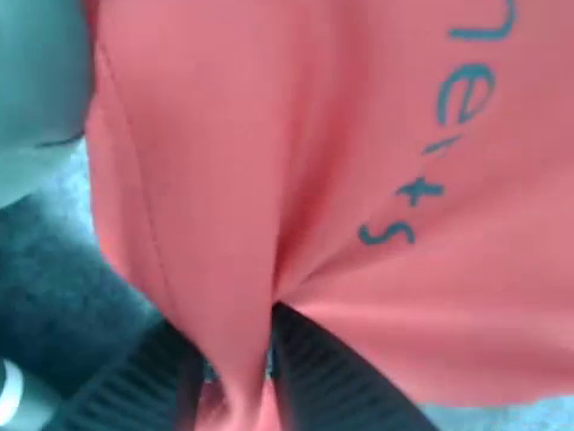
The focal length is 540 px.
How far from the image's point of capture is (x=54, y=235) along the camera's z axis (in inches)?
4.84

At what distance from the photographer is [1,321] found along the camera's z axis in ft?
0.474

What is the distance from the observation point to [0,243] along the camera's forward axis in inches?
4.91

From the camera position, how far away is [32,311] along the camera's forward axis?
0.142m

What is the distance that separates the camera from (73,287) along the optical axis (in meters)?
0.136

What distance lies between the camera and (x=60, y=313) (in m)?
0.143

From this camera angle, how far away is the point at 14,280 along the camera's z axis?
13.4cm
